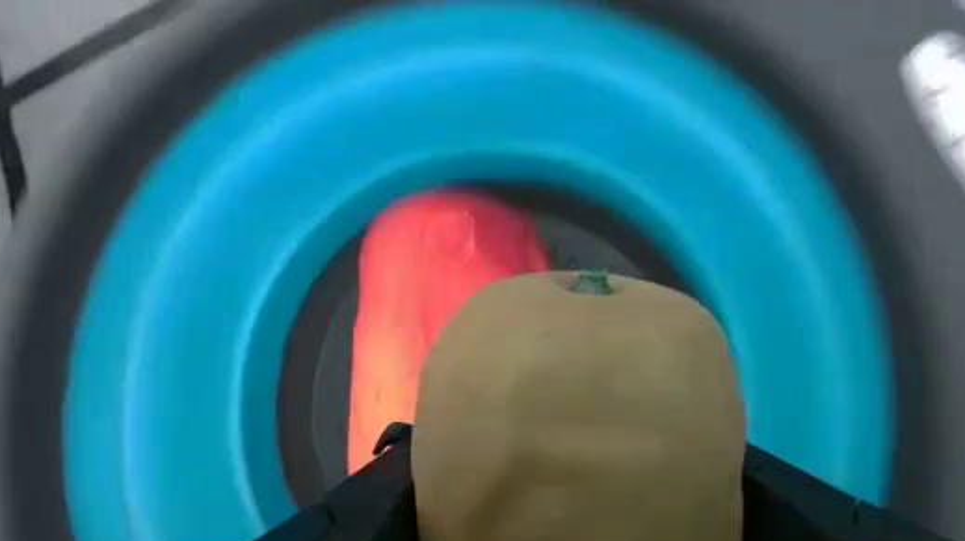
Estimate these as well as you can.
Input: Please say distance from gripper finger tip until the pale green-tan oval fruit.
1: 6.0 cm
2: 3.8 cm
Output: 2
